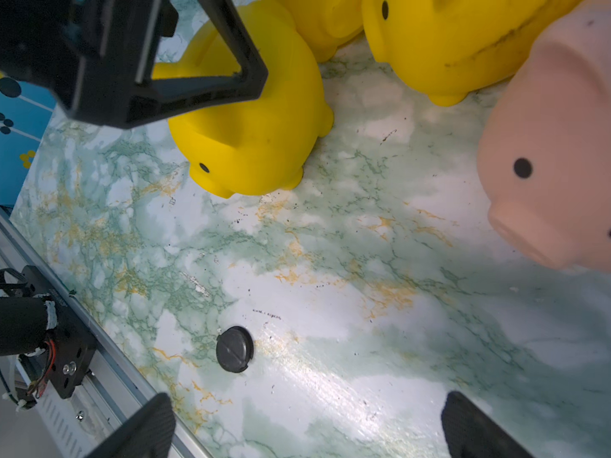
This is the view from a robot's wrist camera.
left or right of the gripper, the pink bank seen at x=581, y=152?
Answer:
Confirmed: right.
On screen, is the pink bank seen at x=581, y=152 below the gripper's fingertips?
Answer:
No.
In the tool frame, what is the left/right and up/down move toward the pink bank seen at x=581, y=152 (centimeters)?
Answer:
You'd move 9.3 cm to the right and 7.2 cm up.
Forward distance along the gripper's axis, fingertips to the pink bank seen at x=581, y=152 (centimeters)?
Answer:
Close to 3.5 cm.
